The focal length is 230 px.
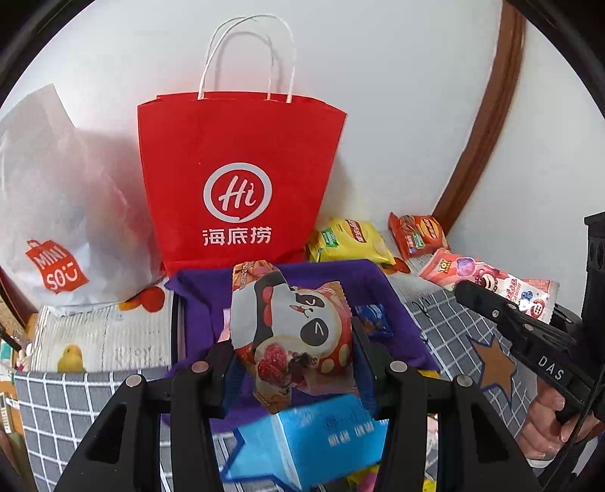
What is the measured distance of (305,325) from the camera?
8.7cm

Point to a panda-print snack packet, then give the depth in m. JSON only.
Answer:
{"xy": [291, 325], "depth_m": 0.085}

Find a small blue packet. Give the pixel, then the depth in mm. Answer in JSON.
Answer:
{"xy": [372, 319], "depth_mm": 330}

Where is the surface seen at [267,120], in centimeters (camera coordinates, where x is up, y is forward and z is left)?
(14.7, 20.8, 3.2)

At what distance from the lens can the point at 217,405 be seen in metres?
0.062

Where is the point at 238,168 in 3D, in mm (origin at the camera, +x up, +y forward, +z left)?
(105, 241, 68)

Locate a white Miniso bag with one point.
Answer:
(56, 226)

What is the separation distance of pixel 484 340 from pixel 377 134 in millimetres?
473

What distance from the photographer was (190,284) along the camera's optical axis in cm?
31.0

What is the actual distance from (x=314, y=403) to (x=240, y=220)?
0.233 m

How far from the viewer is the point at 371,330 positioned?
0.322 metres

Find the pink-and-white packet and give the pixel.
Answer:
[507, 287]

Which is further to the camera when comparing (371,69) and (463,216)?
(463,216)

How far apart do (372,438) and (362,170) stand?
1.445 ft

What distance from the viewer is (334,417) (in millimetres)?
186

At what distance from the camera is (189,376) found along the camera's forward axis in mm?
69

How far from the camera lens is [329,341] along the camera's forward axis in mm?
87

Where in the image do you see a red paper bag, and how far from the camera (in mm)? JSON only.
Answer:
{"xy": [238, 170], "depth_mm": 242}

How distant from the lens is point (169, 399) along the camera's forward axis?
0.203ft

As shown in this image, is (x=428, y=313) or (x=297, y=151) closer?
(x=297, y=151)

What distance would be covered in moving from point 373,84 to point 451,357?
0.486 meters

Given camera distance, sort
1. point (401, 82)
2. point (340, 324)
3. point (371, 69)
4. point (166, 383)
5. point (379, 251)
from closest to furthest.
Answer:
point (166, 383) → point (340, 324) → point (371, 69) → point (401, 82) → point (379, 251)

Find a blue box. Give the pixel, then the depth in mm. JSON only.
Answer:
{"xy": [321, 435], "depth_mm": 172}
